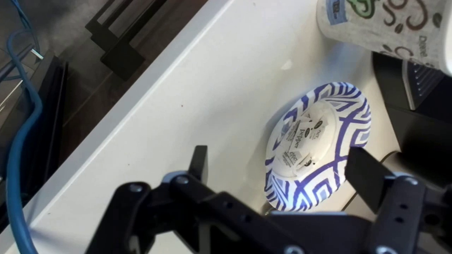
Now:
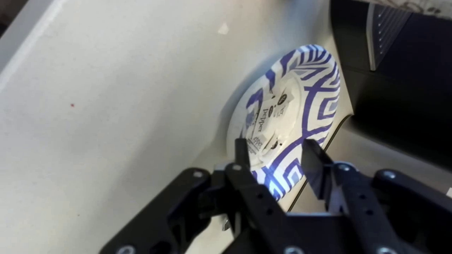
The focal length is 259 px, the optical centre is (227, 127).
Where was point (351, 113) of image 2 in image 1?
[398, 150]
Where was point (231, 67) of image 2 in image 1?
[283, 94]
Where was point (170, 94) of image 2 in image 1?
[237, 107]
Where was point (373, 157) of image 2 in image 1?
hidden
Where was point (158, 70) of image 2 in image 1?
[232, 90]
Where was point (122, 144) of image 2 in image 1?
[202, 135]
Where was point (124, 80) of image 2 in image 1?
[212, 94]
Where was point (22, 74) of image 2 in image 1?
[162, 84]
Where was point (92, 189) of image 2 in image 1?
[180, 161]
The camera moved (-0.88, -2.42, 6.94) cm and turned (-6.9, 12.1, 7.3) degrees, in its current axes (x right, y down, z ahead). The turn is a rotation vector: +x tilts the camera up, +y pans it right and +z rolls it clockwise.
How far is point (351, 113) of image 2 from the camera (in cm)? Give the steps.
Same point in image 1: (398, 150)
Lens distortion: small
Without the rotation = (398, 150) rotated by (6.9, -12.1, -7.3) degrees = (328, 102)
Parallax in x = 328 - 351 = -23 px
Pixels from centre = 328 - 227 = 101 px
Depth = (focal length * move right - pixels from centre * move ahead) / parallax = (259 * (-0.88) - 101 * 6.94) / (-23) = (-227.92 - 700.94) / (-23) = -928.86 / (-23) = 40.4 cm
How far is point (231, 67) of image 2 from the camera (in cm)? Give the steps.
Same point in image 1: (283, 94)
Lens distortion: small
Without the rotation = (283, 94) rotated by (6.9, -12.1, -7.3) degrees = (222, 59)
Parallax in x = 222 - 231 = -9 px, too small to triangulate
Depth ~ 18.8 cm
